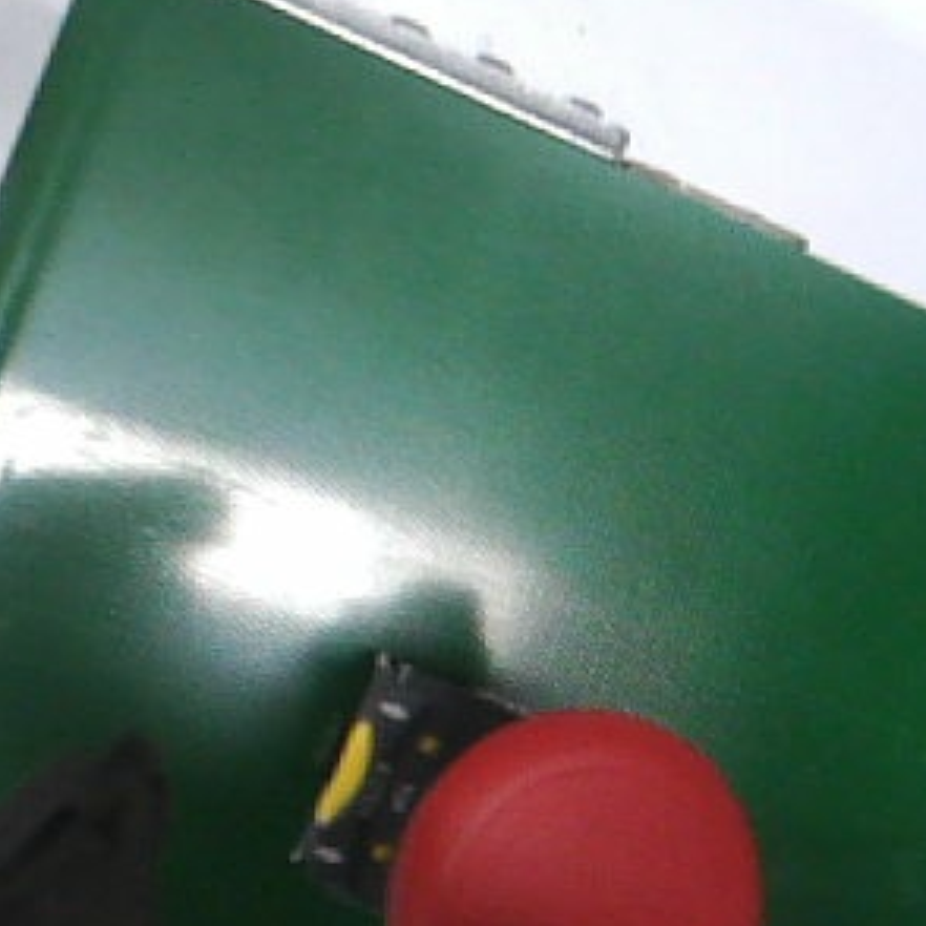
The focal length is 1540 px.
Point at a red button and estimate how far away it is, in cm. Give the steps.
Location: (577, 883)
Endpoints: (388, 908), (760, 908)
Size in pixels = 760 - 388 = 372 px
True size ≈ 3.7 cm
Depth = focal length * true size / size in pixels = 1540 * 3.7 / 372 = 15.3 cm
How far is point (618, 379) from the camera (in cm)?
23.0
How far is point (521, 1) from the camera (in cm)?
29.7
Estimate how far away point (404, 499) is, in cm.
22.1
